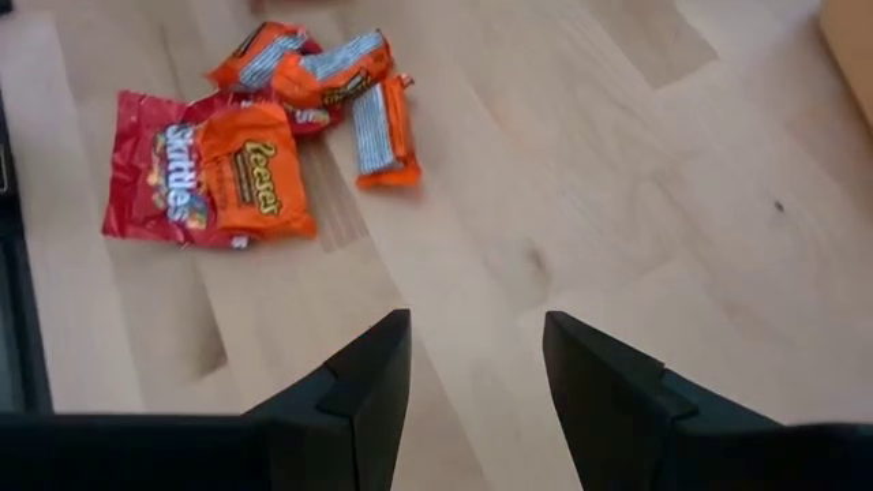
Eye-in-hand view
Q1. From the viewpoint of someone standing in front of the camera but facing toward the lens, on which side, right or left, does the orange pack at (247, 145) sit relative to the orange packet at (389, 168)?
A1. right

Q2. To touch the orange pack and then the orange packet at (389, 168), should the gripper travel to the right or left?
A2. right

